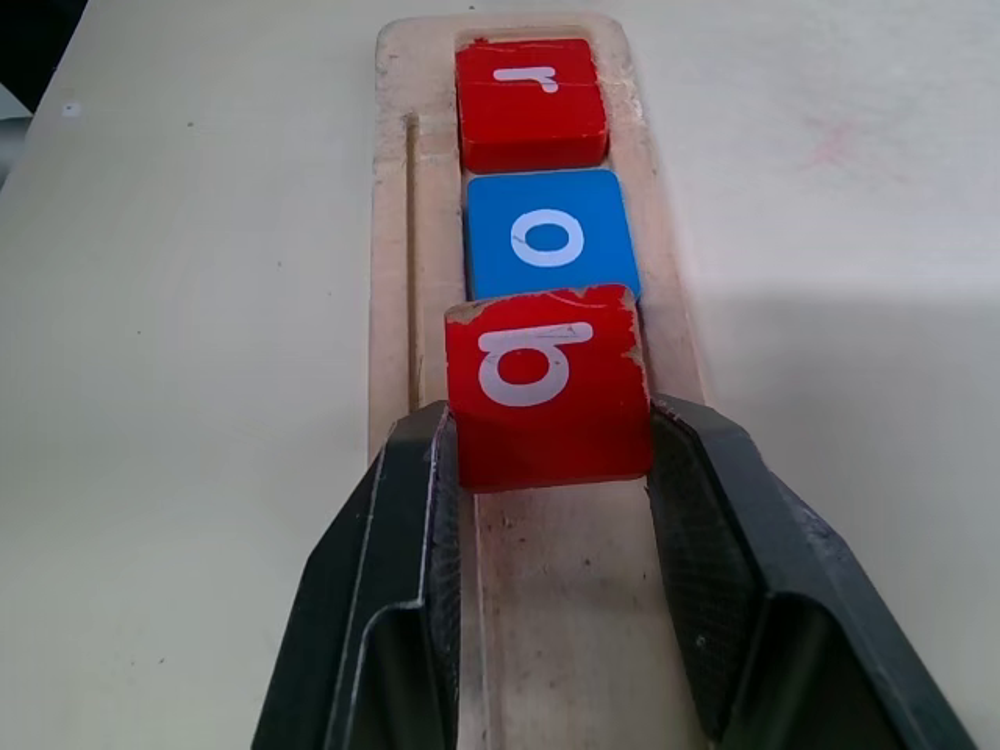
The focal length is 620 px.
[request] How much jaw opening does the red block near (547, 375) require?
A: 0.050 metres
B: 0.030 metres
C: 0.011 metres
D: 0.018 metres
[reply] B
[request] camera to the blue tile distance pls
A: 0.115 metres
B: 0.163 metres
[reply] A
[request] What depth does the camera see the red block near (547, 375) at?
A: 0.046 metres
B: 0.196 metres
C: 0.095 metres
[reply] C
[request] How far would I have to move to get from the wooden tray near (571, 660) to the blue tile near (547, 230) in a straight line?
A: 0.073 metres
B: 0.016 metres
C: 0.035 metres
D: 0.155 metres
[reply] A
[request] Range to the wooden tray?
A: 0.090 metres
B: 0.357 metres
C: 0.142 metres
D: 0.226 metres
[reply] A
